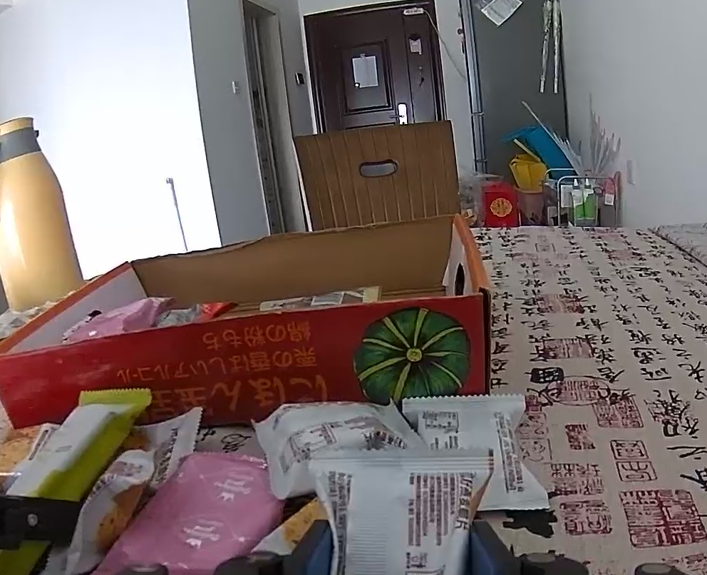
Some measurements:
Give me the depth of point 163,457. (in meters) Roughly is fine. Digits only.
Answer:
0.25
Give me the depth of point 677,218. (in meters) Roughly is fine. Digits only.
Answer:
1.31
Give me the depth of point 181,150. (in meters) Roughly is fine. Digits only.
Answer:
2.78
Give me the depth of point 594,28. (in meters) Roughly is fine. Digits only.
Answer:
1.95
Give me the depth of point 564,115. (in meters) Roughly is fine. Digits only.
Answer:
2.78
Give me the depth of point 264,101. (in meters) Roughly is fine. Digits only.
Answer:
3.76
